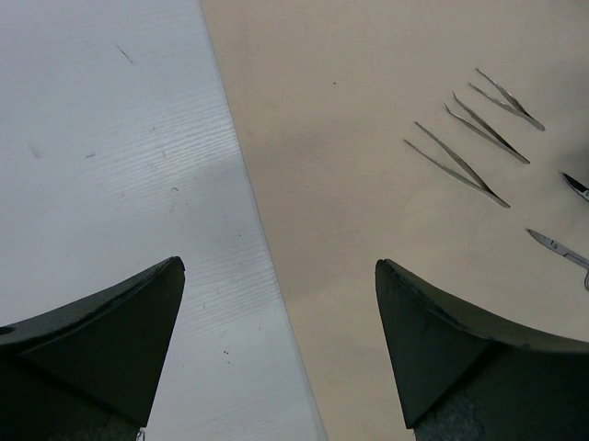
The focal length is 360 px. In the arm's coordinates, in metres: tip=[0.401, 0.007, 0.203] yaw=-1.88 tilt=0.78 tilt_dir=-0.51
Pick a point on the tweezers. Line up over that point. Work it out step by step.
Tweezers: at (479, 184)
Where the gripper would land: (250, 217)
Gap right in the picture ≈ 0.234 m
Gap up in the picture ≈ 0.032 m
Picture right, in the arm's axes = (cos(yaw), sin(yaw)) = (cos(-1.88), sin(-1.88)) = (-0.304, -0.953)
Picture up, in the arm's axes = (-sin(yaw), cos(yaw)) = (0.953, -0.304)
Move = gap right × picture right + gap up × picture up = 0.234 × (-0.304, -0.953) + 0.032 × (0.953, -0.304) = (-0.041, -0.233) m
Goal = tip + move = (0.401, 0.007) + (-0.041, -0.233) = (0.360, -0.226) m
Distance to move = √((-0.041)² + (-0.233)²) = 0.237 m
Lined up before moving (within 0.02 m)? 0.237 ≥ 0.02, so no
